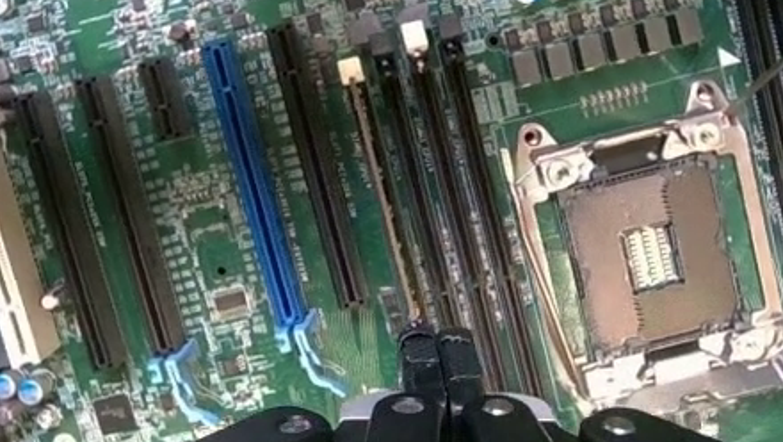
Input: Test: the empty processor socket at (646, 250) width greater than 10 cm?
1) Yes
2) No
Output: 2
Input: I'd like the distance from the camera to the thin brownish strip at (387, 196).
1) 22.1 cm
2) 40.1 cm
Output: 1
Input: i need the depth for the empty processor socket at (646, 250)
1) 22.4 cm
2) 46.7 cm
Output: 1
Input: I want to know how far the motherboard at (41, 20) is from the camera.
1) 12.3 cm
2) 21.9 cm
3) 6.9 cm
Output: 2
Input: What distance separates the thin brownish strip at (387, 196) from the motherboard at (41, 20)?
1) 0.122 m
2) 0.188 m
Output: 1
